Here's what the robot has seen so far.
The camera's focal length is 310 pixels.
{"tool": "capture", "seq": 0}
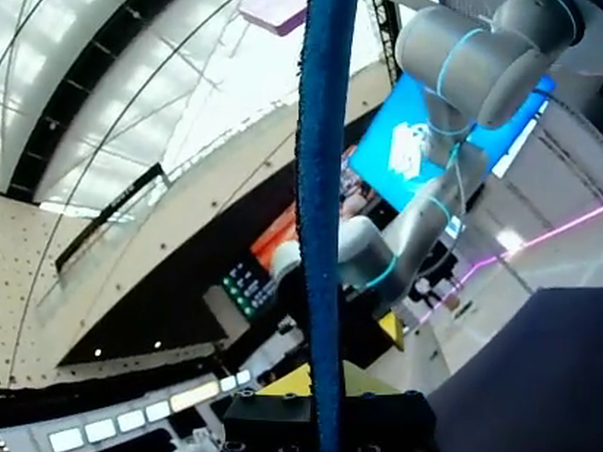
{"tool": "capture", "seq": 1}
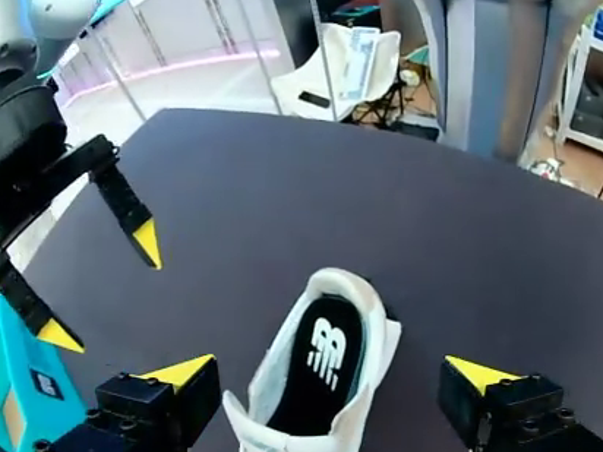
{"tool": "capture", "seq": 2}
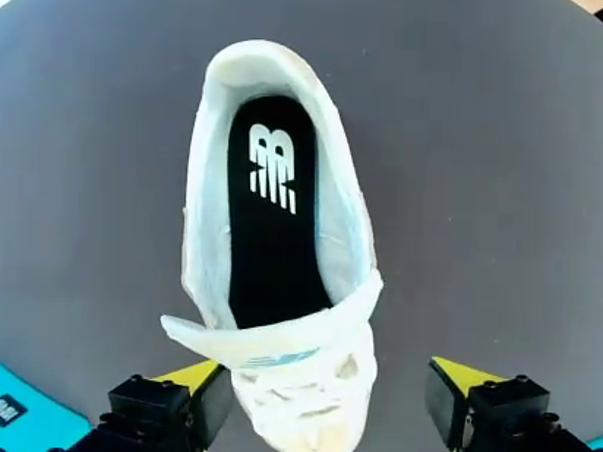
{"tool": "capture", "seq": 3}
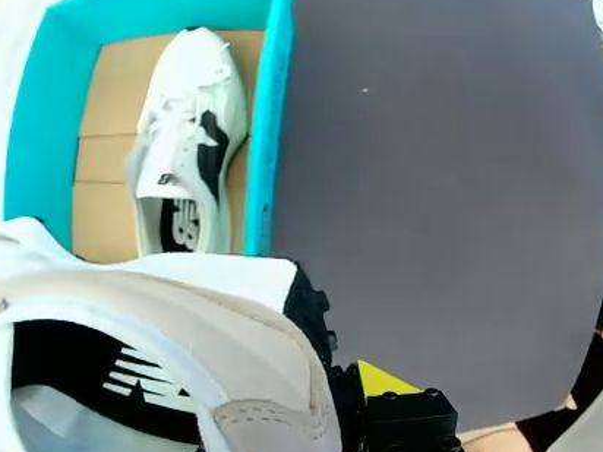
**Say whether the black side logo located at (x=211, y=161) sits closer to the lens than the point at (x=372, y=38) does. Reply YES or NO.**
YES

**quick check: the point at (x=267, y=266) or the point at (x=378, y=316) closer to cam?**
point at (x=267, y=266)

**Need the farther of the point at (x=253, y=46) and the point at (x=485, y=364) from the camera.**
point at (x=485, y=364)

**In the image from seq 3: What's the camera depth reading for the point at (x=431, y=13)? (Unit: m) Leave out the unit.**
0.34

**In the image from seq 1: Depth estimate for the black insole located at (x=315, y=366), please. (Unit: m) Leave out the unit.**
0.24

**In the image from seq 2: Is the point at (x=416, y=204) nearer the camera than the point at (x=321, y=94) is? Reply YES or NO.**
NO

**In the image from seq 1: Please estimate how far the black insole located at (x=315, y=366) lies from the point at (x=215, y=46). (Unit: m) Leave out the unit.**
4.10

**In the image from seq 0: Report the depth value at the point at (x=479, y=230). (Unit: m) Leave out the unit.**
5.21

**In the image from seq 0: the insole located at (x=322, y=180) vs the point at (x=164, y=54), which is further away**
point at (x=164, y=54)

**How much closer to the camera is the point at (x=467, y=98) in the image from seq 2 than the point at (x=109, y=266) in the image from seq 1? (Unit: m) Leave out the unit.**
0.26

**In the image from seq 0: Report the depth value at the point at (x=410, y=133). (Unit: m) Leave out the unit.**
1.45

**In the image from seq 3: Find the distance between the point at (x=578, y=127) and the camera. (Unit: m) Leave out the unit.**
0.36

